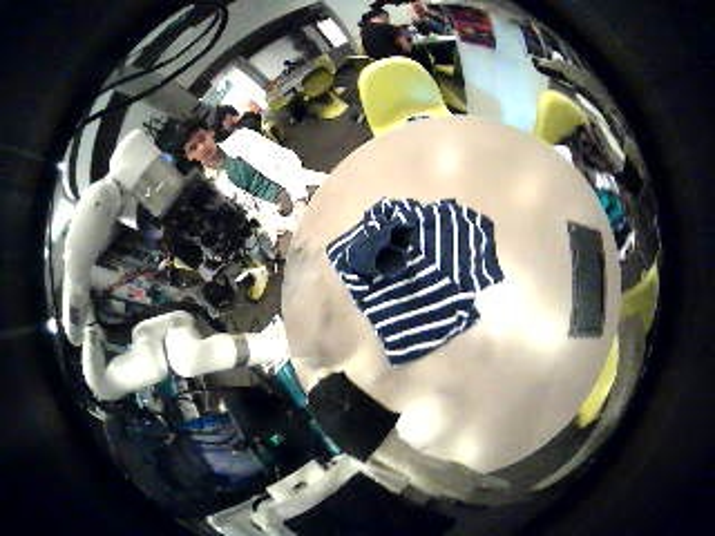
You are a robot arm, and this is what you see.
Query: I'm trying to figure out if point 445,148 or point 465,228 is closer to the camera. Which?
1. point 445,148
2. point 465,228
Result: 2
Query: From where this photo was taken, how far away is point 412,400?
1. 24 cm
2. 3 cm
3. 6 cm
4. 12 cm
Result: 1
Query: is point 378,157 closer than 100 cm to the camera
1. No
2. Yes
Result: 2
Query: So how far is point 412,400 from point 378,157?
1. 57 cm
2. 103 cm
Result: 1
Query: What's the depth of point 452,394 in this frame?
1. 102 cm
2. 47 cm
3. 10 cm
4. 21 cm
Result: 4
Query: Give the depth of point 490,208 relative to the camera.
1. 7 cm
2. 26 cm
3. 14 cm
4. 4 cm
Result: 2
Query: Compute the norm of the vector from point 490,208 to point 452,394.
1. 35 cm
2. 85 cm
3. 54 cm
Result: 1
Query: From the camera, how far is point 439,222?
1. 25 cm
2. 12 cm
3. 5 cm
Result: 1
